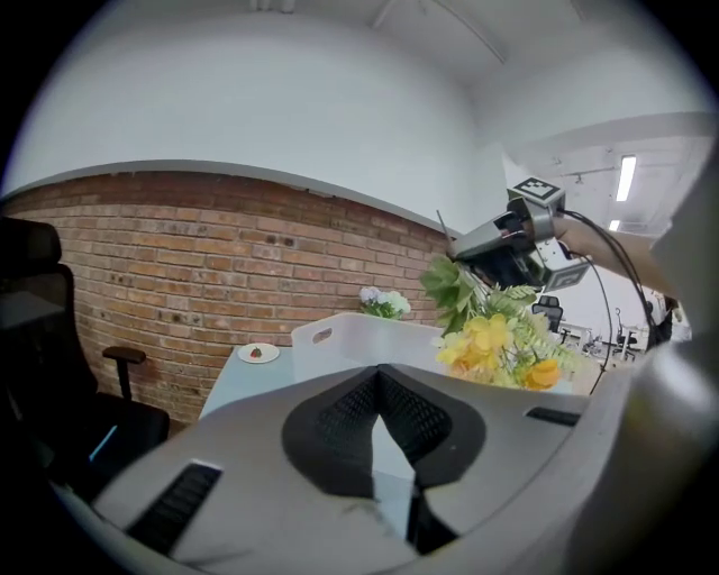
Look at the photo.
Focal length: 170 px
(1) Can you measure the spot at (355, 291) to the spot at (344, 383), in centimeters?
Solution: About 69.7 cm
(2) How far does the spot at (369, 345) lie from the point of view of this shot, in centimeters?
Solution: About 46.0 cm
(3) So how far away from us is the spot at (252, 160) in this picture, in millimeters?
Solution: About 427 mm
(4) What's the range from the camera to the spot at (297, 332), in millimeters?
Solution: About 286 mm
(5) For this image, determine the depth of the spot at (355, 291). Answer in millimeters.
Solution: About 778 mm
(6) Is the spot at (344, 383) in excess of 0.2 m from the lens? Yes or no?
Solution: No
